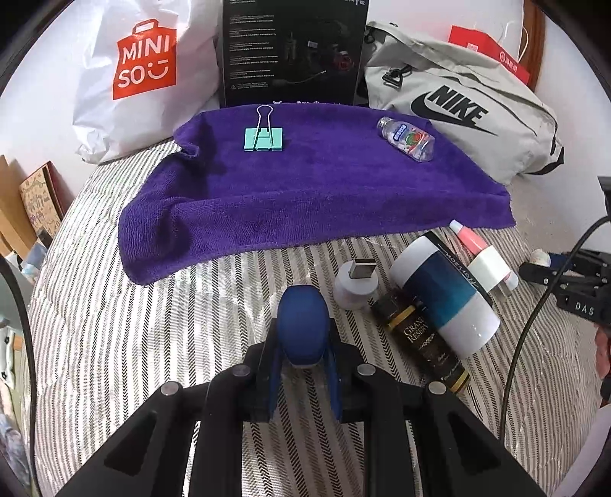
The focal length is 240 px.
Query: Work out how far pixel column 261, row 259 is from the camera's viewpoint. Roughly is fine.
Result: Roughly 16 cm
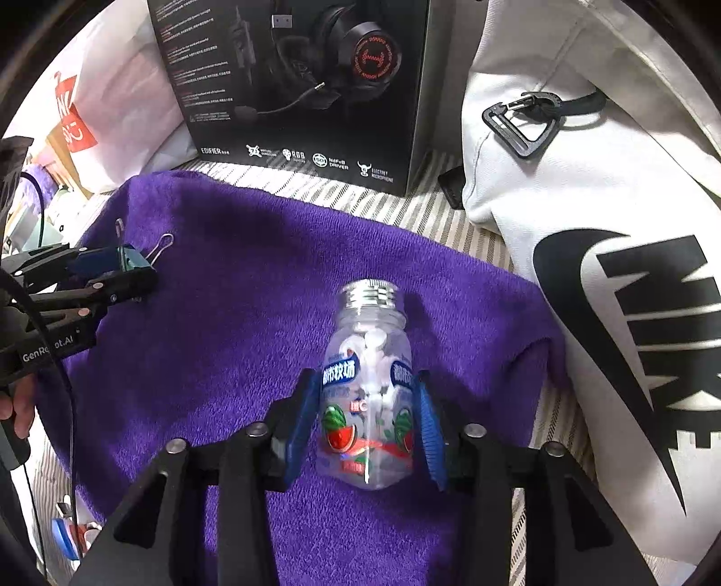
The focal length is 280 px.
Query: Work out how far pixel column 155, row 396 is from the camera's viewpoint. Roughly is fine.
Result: Roughly 12 cm
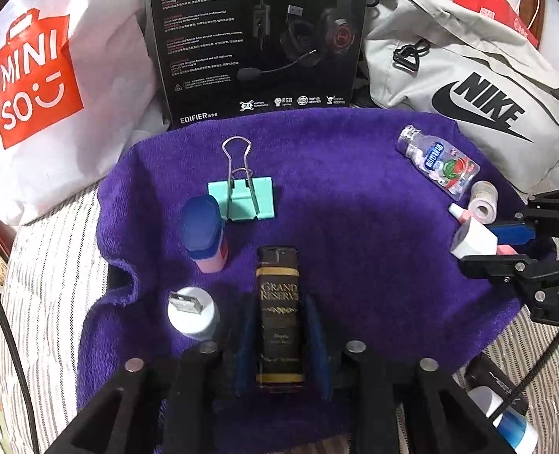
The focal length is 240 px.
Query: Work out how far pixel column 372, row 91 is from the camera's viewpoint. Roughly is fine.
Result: Roughly 26 cm
